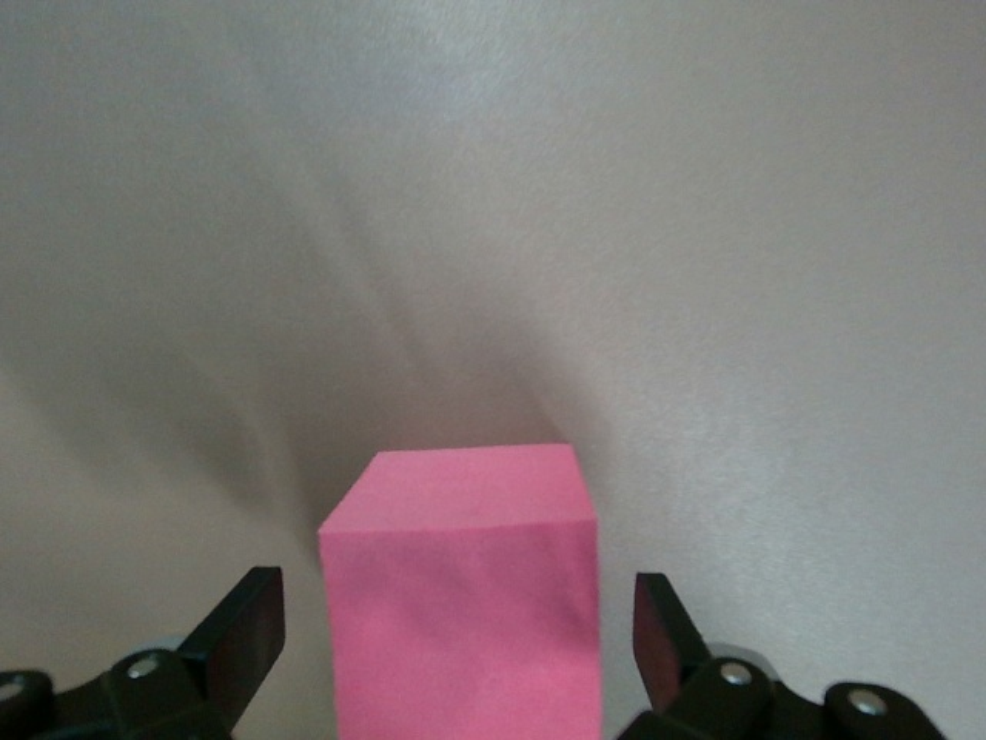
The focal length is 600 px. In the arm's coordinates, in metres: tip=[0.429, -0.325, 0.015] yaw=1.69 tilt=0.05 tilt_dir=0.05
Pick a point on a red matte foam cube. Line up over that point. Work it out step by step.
Red matte foam cube: pixel (462, 594)
Spot straight below the gripper: (460, 602)
Gap right in the picture ≈ 0.004 m
Gap up in the picture ≈ 0.023 m
Picture right, in the arm's axes = (cos(yaw), sin(yaw)) = (cos(1.69), sin(1.69)) = (-0.119, 0.993)
Picture up, in the arm's axes = (-sin(yaw), cos(yaw)) = (-0.993, -0.119)
Move = gap right × picture right + gap up × picture up = 0.004 × (-0.119, 0.993) + 0.023 × (-0.993, -0.119) = (-0.023, 0.001) m
New position = tip + move = (0.429, -0.325) + (-0.023, 0.001) = (0.406, -0.324) m
Length of the move = √((-0.023)² + 0.001²) = 0.023 m
Lined up before the move (within 0.02 m)? 0.023 ≥ 0.02, so no
